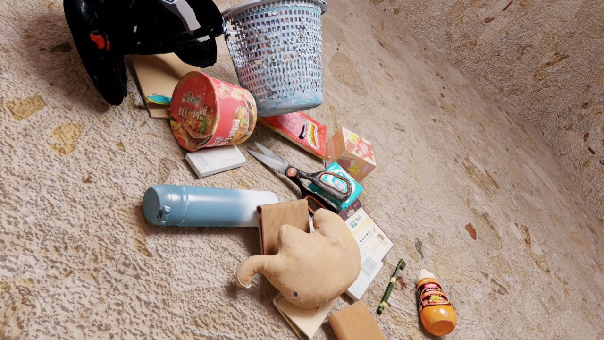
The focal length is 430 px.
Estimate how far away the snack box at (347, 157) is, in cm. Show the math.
Opposite edges: (329, 138), (373, 169)
True size ≈ 12.9 cm
Size in the image = √((373 - 329)² + (169 - 138)²) = 54 px
Depth = focal length · true size / size in the image = 430 · 12.9 / 54 = 102.7 cm
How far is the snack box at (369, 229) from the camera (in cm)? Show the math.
Opposite edges: (347, 206), (385, 255)
True size ≈ 12.6 cm
Size in the image = √((385 - 347)² + (255 - 206)²) = 62 px
Depth = focal length · true size / size in the image = 430 · 12.6 / 62 = 87.4 cm
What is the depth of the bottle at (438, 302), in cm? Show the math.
Opposite edges: (420, 270), (450, 332)
True size ≈ 14.0 cm
Size in the image = √((450 - 420)² + (332 - 270)²) = 69 px
Depth = focal length · true size / size in the image = 430 · 14.0 / 69 = 87.2 cm
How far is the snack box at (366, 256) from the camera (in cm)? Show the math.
Opposite edges: (309, 219), (374, 277)
True size ≈ 15.9 cm
Size in the image = √((374 - 309)² + (277 - 219)²) = 87 px
Depth = focal length · true size / size in the image = 430 · 15.9 / 87 = 78.6 cm
